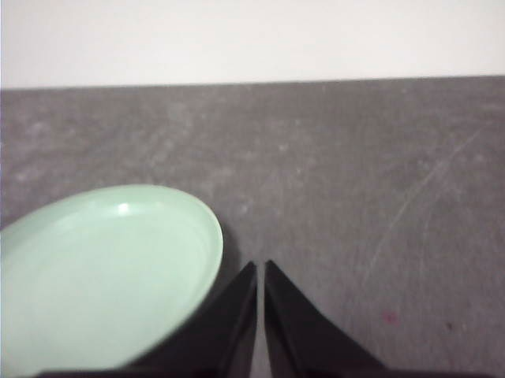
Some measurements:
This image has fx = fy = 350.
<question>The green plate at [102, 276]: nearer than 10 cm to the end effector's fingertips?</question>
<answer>no</answer>
